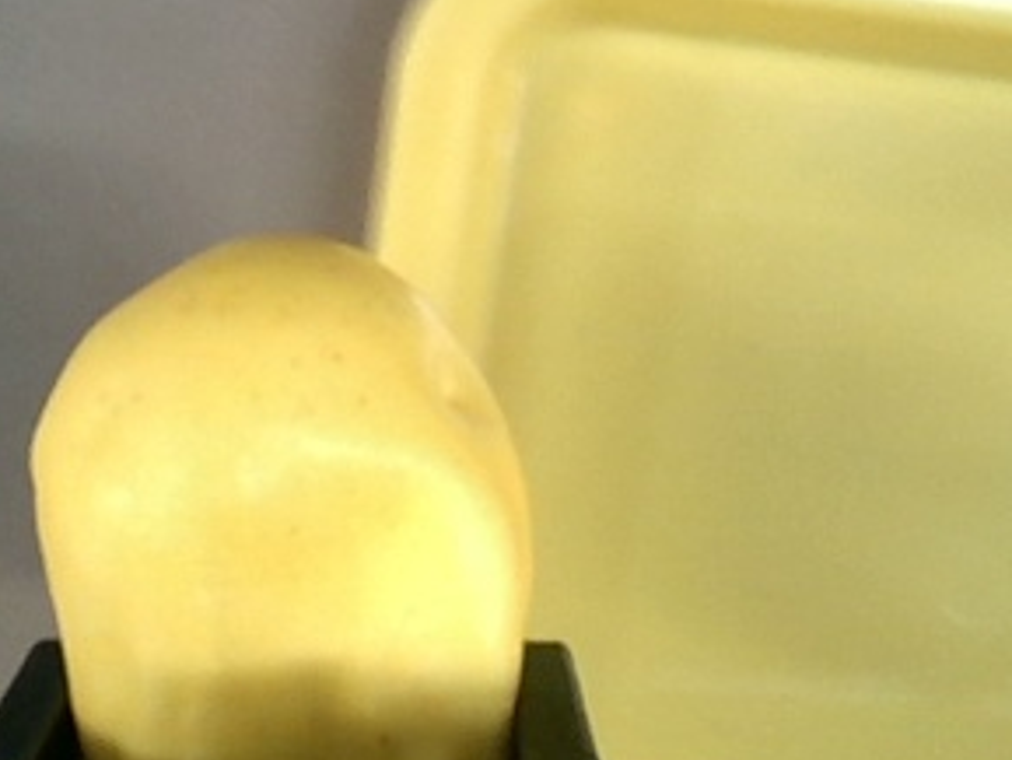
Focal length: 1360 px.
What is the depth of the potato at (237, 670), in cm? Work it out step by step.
Actual size ~ 4.7 cm
Opposite edges: (70, 688), (519, 640)
Size in the image = sqrt((519 - 70)**2 + (688 - 640)**2) = 452 px
Depth = focal length * actual size / size in the image = 1360 * 4.7 / 452 = 14.1 cm
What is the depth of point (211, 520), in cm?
13.0
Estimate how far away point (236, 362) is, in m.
0.14
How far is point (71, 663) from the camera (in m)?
0.14
